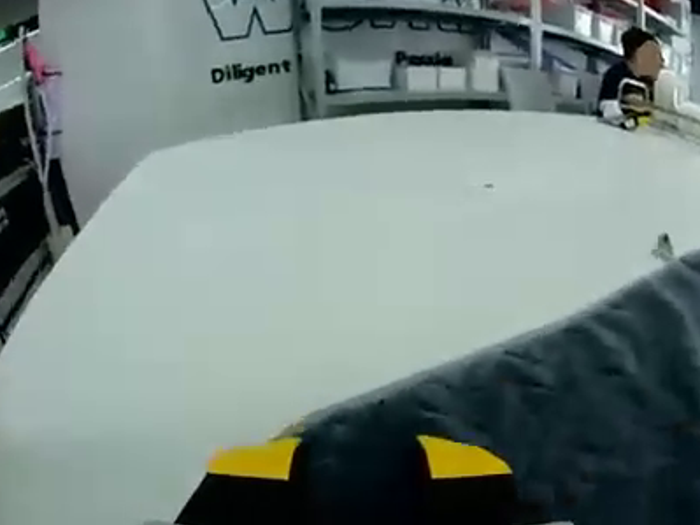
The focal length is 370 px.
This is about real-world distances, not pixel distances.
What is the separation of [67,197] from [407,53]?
2.675m

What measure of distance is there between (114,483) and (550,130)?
0.942 meters

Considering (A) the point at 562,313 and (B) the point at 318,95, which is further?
(B) the point at 318,95

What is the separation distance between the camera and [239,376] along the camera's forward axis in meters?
0.176

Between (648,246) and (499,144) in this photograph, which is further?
(499,144)

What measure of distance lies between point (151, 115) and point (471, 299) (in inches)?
99.73

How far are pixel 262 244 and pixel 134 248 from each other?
144mm

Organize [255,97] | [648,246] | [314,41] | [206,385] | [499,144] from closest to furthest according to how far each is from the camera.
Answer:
[206,385] < [648,246] < [499,144] < [314,41] < [255,97]

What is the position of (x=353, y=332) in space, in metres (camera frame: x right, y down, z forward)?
(0.002, 0.038, 0.200)

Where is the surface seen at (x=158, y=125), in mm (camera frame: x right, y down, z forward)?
(-1275, -927, 2136)

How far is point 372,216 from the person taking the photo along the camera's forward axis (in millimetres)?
337

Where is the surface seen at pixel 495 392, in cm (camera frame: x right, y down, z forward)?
(6.4, 5.7, 14.8)

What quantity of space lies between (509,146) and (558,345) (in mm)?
509

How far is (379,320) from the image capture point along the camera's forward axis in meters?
0.208

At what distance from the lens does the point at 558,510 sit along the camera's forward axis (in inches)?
3.72

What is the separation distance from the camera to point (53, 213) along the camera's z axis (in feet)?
5.968

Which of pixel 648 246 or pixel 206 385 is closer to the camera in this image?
pixel 206 385

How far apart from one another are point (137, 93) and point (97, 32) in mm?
567

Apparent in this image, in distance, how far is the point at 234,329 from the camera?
0.688 ft

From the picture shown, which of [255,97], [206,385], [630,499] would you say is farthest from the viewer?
[255,97]

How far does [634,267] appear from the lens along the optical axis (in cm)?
23.1

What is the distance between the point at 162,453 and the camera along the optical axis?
135 mm

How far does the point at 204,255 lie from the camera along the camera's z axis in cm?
29.7
